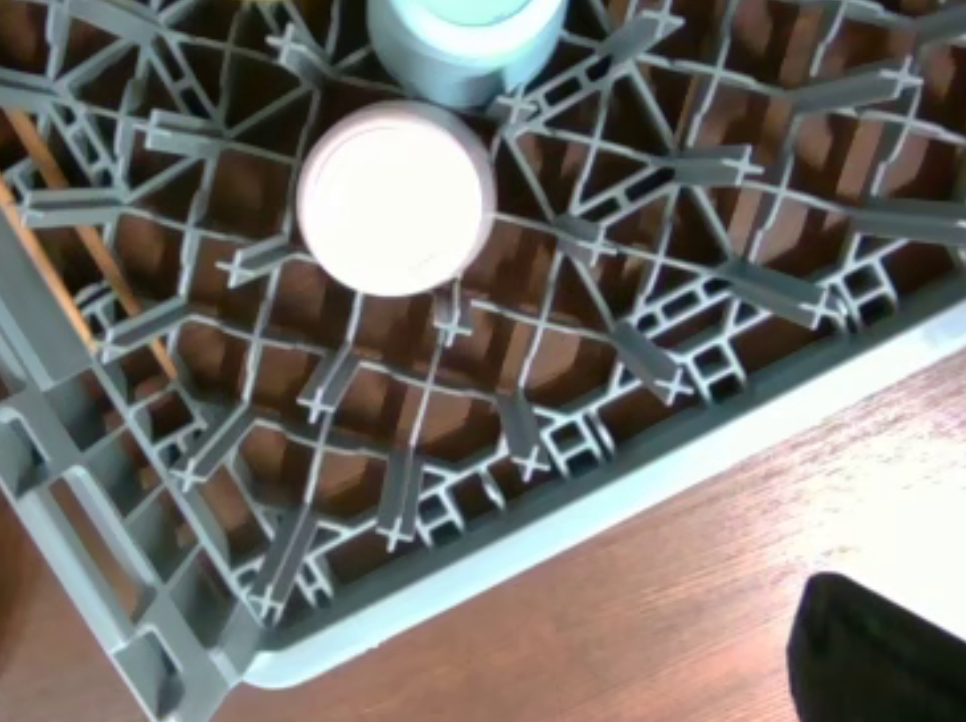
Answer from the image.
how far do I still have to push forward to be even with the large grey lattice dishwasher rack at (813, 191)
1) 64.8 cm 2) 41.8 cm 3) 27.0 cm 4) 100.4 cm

3) 27.0 cm

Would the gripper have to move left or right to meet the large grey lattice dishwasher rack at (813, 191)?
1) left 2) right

2) right

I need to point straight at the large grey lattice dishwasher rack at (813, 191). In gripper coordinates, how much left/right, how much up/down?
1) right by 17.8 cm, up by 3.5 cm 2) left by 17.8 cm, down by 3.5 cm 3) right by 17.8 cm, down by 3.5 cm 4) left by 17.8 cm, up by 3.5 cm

3) right by 17.8 cm, down by 3.5 cm

